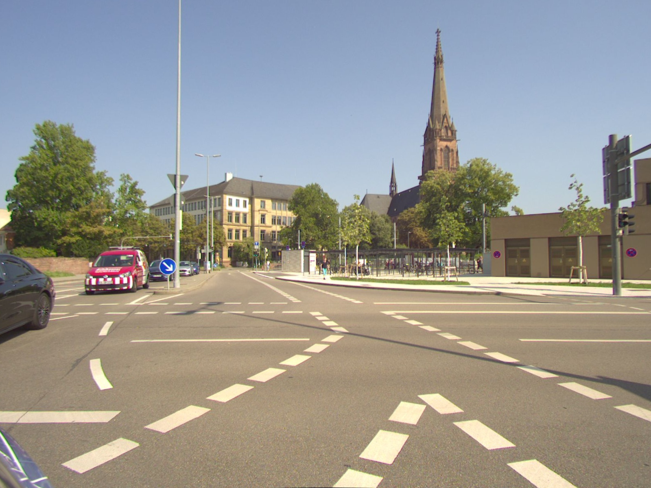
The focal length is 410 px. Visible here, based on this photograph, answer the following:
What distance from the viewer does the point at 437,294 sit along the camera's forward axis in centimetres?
1640

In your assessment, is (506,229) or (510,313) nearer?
(510,313)

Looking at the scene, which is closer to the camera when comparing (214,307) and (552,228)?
(214,307)

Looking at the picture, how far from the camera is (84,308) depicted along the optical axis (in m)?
11.0

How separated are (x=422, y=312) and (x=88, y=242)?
6128cm

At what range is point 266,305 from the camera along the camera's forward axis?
1143cm

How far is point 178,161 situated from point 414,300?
429 inches

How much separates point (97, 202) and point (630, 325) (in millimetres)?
69806

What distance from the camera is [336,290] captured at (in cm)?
1844

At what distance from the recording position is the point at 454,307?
36.4 feet

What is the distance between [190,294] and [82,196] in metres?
60.2

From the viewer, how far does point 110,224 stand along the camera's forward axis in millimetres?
65769

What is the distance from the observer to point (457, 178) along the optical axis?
247 feet

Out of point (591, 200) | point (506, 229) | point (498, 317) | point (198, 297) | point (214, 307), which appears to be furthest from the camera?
point (506, 229)

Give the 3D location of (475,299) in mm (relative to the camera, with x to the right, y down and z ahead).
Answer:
(4998, 1809, 13459)

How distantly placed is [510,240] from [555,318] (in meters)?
23.8

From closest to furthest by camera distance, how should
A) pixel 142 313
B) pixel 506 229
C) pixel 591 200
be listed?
pixel 142 313 < pixel 591 200 < pixel 506 229

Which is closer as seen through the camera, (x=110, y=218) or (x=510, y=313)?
(x=510, y=313)

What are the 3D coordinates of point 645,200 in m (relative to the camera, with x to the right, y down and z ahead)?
(20.17, -2.68, 25.41)

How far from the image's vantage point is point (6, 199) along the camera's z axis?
7641cm

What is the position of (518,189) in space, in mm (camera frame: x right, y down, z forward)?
(36107, -9994, 75823)

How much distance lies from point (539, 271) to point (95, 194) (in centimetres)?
6490

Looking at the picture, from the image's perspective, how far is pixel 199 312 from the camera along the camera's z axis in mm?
10007
